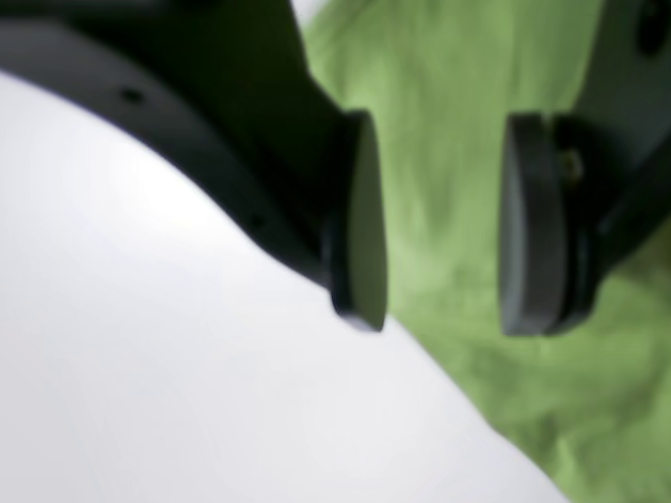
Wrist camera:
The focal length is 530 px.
Relative to the camera, the point at (x=663, y=388) sits at a depth of 6.2 inches.
Relative to the camera, the point at (x=547, y=379) sits at a depth of 6.8 inches.
Relative to the camera, the point at (x=168, y=285) sits at a depth of 9.2 inches.
Relative to the camera, the point at (x=185, y=485) sits at a depth of 9.9 inches.
Relative to the camera, the point at (x=443, y=197) sits at a depth of 6.9 inches.
Relative to the camera, the point at (x=554, y=80) sits at a depth of 6.0 inches.
